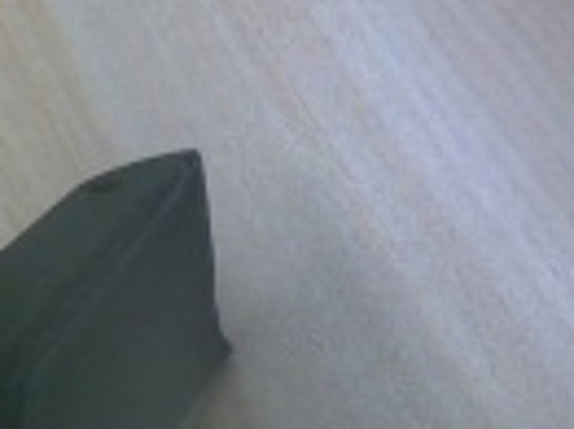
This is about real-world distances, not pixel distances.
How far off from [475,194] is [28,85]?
5.8cm

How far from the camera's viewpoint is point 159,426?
8.5cm

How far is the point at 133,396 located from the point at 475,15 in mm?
67

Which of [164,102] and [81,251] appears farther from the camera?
[164,102]

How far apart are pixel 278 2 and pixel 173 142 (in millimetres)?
23

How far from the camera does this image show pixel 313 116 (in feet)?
0.389

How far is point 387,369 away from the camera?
0.341 ft

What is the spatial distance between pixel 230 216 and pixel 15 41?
39mm

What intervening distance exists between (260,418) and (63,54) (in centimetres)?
5.5

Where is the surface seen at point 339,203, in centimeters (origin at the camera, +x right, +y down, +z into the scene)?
(0.6, -0.1, 11.3)

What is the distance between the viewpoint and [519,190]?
0.358 feet

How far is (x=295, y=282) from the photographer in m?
0.110

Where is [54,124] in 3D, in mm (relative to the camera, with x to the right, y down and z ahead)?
(-27, -11, 125)

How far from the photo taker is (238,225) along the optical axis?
0.115m

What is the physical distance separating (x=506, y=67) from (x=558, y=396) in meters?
0.042

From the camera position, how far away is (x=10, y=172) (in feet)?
0.405

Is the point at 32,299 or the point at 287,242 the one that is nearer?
the point at 32,299

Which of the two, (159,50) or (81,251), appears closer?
(81,251)

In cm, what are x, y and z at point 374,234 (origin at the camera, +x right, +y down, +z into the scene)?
(1.0, 0.2, 11.1)

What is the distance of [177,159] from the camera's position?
0.092m

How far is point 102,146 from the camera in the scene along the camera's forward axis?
12.3 centimetres
